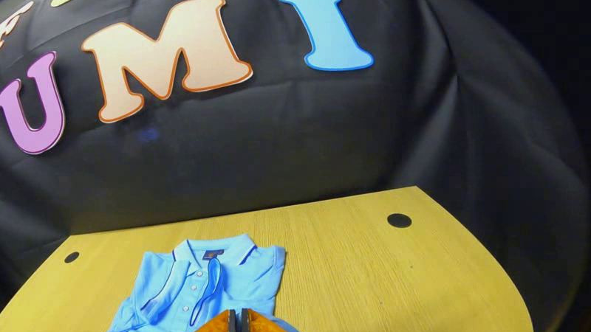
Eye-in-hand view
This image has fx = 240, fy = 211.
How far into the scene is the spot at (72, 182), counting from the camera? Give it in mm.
roughly 395 mm
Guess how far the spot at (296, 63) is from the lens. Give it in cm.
roughly 47 cm
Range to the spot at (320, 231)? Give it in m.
roughly 0.45 m
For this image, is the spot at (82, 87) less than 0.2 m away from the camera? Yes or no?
no
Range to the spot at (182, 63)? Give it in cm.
roughly 41 cm
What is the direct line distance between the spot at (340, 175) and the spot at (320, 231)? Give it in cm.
roughly 18 cm
